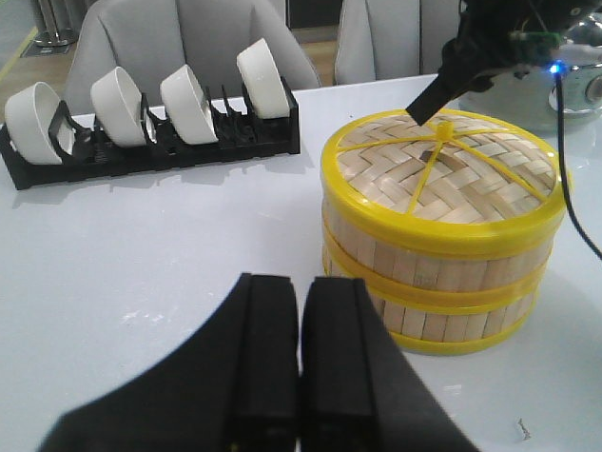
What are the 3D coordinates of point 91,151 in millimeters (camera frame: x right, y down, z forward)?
(-306, -109, 682)

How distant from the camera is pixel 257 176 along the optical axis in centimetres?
66.5

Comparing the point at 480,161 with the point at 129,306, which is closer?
the point at 480,161

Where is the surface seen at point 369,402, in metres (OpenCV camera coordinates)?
(0.011, 0.027, 0.074)

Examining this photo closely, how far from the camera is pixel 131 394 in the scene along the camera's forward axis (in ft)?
0.230

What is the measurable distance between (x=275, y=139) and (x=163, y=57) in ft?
1.300

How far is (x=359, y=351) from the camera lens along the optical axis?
8.5cm

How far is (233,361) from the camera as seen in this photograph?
0.079 m

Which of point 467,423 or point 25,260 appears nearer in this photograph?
point 467,423

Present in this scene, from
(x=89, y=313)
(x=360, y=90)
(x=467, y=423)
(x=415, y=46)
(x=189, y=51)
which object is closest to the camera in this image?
(x=467, y=423)

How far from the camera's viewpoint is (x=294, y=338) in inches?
3.50

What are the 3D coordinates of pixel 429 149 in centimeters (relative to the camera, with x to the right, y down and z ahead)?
(11.2, -6.7, 40.6)

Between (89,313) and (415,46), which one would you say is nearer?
(89,313)

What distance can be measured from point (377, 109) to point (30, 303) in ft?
1.969

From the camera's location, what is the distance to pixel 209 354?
0.264 feet

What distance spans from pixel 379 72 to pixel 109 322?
32.39 inches

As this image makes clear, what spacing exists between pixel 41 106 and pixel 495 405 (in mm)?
637

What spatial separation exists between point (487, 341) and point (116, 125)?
0.525m

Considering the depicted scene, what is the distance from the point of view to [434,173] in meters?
0.386

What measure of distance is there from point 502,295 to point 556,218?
7.7 cm

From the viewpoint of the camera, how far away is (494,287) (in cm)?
38.6

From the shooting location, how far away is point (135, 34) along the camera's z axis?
90.3 centimetres

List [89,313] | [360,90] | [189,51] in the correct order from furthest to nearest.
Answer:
[189,51] → [360,90] → [89,313]
